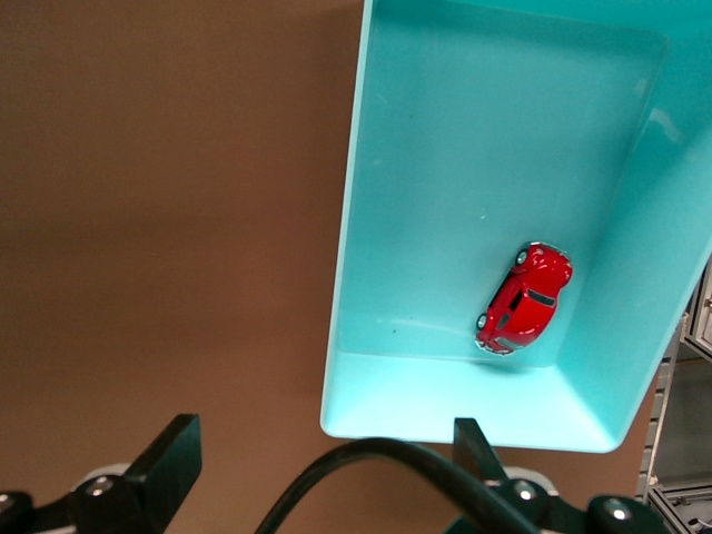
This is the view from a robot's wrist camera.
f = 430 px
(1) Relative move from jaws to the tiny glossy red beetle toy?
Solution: I can touch the tiny glossy red beetle toy with my fingertips by moving 15.2 centimetres right, 1.1 centimetres up and 19.5 centimetres forward.
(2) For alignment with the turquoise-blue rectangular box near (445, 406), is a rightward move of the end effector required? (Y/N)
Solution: Y
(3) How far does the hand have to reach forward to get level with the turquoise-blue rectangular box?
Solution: The forward distance from the fingertips along the approach axis to the turquoise-blue rectangular box is 19.2 centimetres.
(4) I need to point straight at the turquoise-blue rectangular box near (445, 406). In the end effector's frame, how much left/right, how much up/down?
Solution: In the gripper's own frame, pointing the fingers straight at the turquoise-blue rectangular box near (445, 406) calls for a shift of 8.6 centimetres right and 8.0 centimetres down.
